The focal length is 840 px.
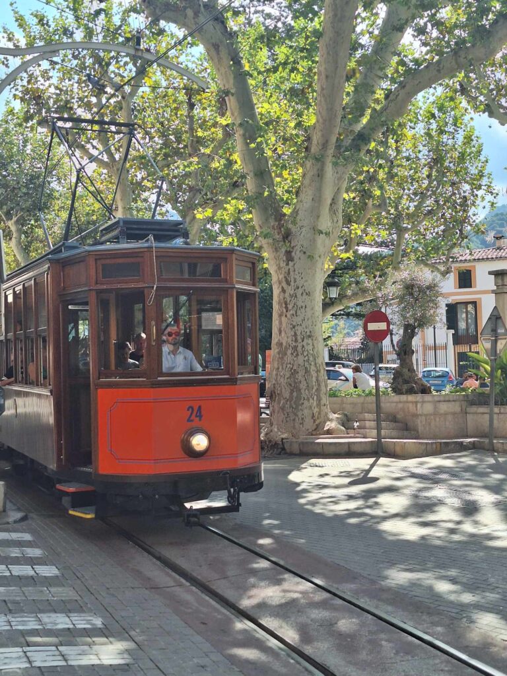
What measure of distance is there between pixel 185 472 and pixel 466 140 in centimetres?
2043

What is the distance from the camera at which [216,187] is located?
66.7ft

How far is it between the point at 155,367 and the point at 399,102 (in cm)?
927

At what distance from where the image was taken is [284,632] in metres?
5.71

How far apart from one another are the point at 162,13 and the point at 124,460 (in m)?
9.35

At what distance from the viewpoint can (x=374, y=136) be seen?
50.8 feet

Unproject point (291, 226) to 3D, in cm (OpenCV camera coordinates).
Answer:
(72, -211, 1588)

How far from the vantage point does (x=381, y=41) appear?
14.6 metres

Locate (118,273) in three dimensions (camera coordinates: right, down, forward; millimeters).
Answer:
(-1347, -642, 8383)

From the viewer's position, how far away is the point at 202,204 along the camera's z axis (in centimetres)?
2356

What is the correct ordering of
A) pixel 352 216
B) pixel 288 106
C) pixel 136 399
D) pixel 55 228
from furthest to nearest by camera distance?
pixel 55 228 → pixel 352 216 → pixel 288 106 → pixel 136 399

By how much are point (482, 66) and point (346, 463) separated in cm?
897

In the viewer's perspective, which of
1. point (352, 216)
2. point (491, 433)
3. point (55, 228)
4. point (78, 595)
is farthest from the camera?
point (55, 228)

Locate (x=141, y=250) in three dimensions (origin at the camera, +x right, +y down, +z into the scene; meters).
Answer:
(-1.10, -0.86, 8.23)

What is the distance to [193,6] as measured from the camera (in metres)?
14.6

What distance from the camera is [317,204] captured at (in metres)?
15.6

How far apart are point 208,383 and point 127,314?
3.53ft

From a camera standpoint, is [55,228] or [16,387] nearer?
[16,387]

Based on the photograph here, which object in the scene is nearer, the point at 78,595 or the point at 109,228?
the point at 78,595

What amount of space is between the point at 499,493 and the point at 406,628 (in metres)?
5.47

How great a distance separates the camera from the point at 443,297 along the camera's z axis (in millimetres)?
23297

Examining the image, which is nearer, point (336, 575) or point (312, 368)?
point (336, 575)

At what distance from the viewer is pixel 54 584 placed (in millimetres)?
6848
